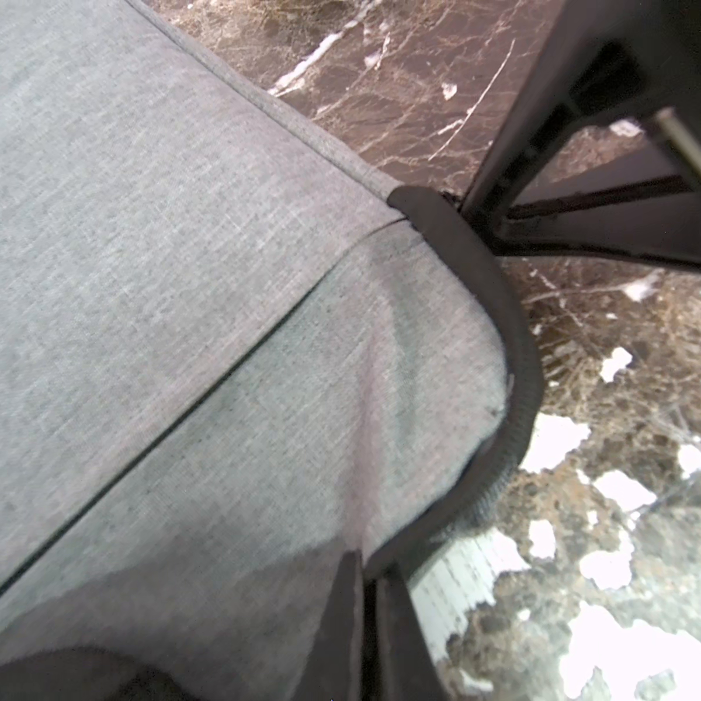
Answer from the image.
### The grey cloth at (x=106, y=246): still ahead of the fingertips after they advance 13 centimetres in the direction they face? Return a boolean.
False

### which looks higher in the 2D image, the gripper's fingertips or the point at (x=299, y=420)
In the 2D image, the point at (x=299, y=420) appears higher than the gripper's fingertips.

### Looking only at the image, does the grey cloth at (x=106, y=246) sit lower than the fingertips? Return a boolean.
False.

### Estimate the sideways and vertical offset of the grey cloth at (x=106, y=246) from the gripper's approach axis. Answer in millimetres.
It's 82 millimetres to the left and 59 millimetres up.

